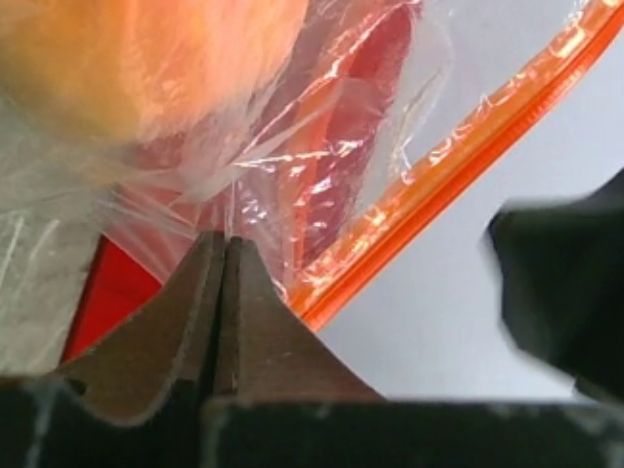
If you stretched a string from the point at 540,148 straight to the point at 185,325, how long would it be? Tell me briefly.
The distance from the point at 540,148 to the point at 185,325 is 75.4 cm.
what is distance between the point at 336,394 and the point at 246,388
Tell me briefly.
Measured point to point, the point at 336,394 and the point at 246,388 are 0.9 cm apart.
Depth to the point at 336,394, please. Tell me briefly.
Seen from the camera, the point at 336,394 lies at a depth of 7.7 cm.
